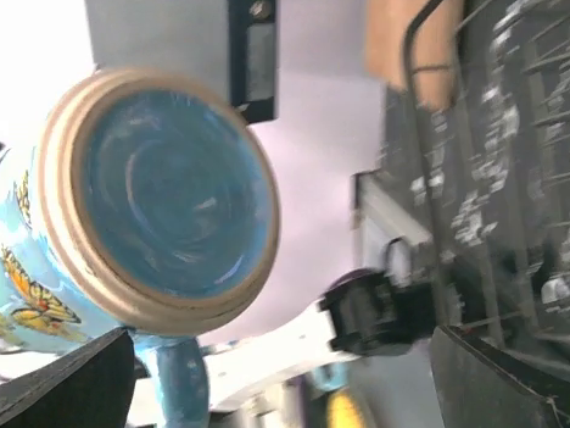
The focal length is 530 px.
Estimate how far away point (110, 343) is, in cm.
12.6
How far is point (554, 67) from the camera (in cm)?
39.8
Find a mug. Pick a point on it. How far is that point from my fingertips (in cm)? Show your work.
Where the fingertips would meet: at (264, 325), depth ≈ 14.9 cm
Mug: at (121, 215), depth ≈ 15.2 cm
Ahead = object depth − fingertip depth = 15.2 − 14.9 = 0.3 cm
Right of the fingertips ≈ -4.1 cm
Down from the fingertips ≈ -3.1 cm
Total distance = √(ahead² + right² + down²) = √(0.3² + (-4.1)² + (-3.1)²) = 5.1 cm
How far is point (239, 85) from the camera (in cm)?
36.5
